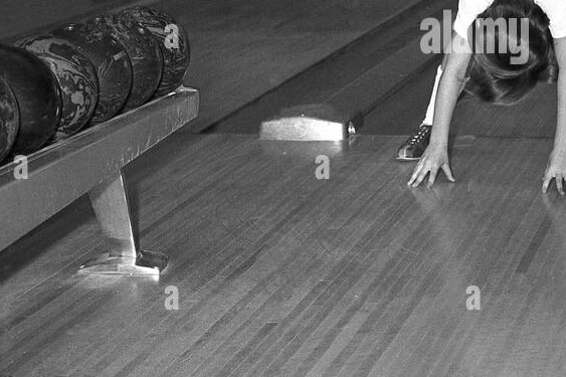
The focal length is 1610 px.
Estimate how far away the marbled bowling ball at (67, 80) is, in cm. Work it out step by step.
Endpoints: (48, 36), (84, 129)
True span ≈ 20.7 cm
Span in the image = √((84 − 48)² + (129 − 36)²) = 100 px
Distance from the camera = focal length × true span ÷ span in the image = 1610 × 20.7 ÷ 100 = 333.3 cm
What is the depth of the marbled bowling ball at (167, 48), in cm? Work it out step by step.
Endpoints: (150, 7), (173, 93)
True span ≈ 21.0 cm
Span in the image = √((173 − 150)² + (93 − 7)²) = 89 px
Distance from the camera = focal length × true span ÷ span in the image = 1610 × 21.0 ÷ 89 = 379.9 cm
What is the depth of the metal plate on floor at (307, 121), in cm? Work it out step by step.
Endpoints: (261, 122), (357, 124)
True span ≈ 28.5 cm
Span in the image = √((357 − 261)² + (124 − 122)²) = 96 px
Distance from the camera = focal length × true span ÷ span in the image = 1610 × 28.5 ÷ 96 = 478.0 cm
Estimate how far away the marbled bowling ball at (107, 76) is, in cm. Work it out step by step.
Endpoints: (83, 22), (120, 114)
True span ≈ 21.8 cm
Span in the image = √((120 − 83)² + (114 − 22)²) = 99 px
Distance from the camera = focal length × true span ÷ span in the image = 1610 × 21.8 ÷ 99 = 354.5 cm
